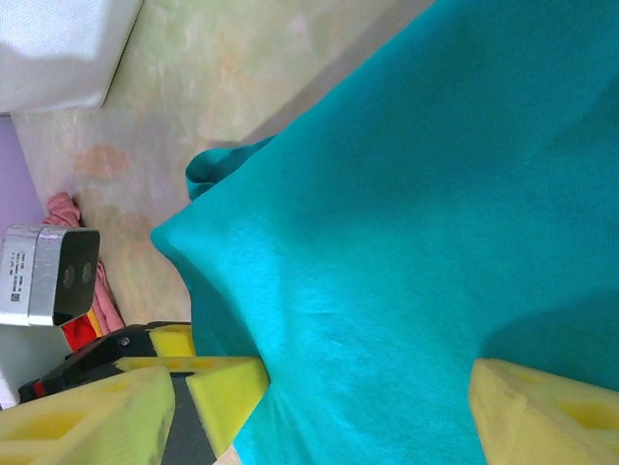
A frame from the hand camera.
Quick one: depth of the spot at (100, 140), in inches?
13.3 in

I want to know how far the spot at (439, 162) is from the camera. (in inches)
3.5 in

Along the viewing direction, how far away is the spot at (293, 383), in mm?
151 mm

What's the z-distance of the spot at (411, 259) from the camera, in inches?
4.0 in

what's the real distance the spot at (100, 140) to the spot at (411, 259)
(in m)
0.330 m

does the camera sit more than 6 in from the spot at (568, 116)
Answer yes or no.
no

